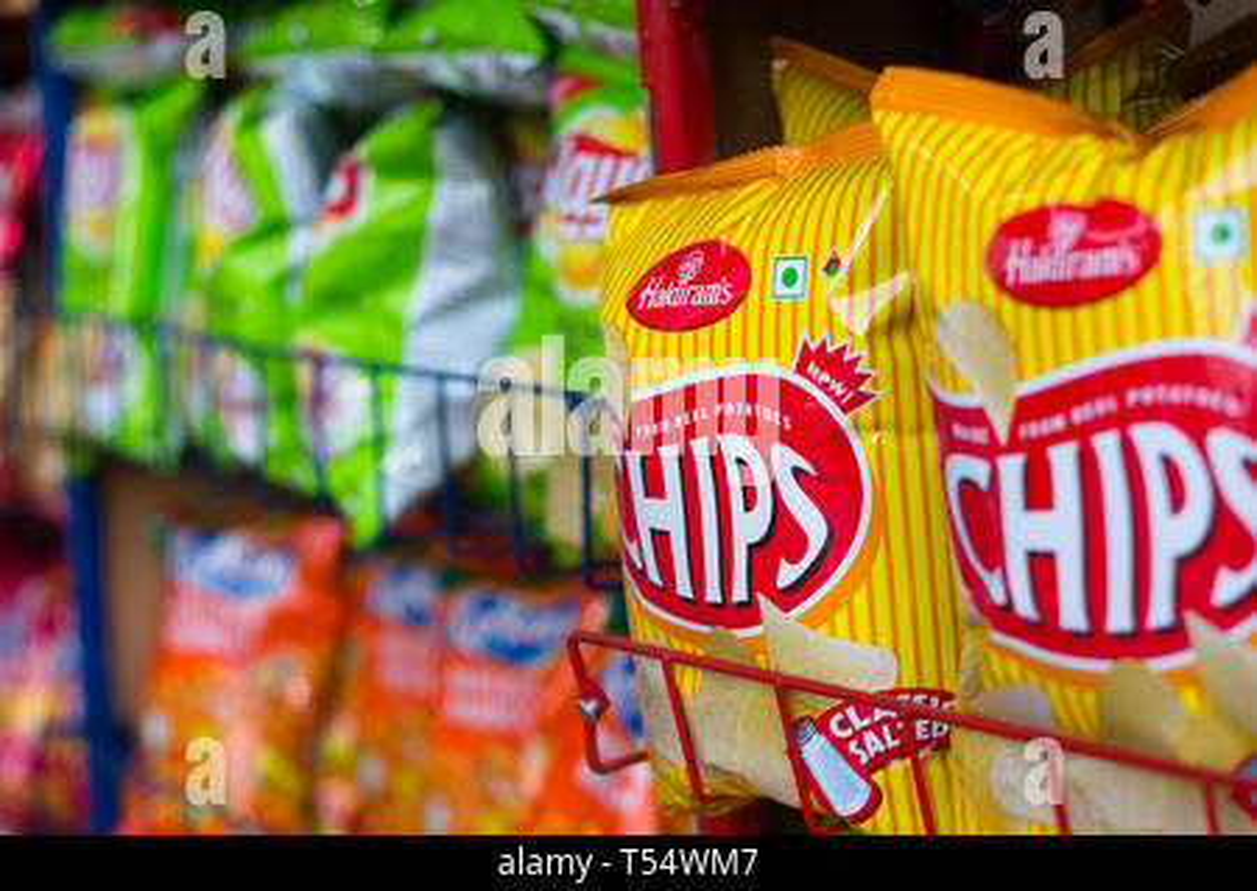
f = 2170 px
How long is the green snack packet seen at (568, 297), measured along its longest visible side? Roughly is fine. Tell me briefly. It comes to about 19 cm.
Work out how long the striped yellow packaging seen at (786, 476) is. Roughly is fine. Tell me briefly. I make the striped yellow packaging seen at (786, 476) about 20 cm.
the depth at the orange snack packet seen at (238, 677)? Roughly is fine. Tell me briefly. Approximately 114 cm.
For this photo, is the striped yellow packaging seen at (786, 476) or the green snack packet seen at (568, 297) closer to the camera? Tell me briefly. The striped yellow packaging is in front.
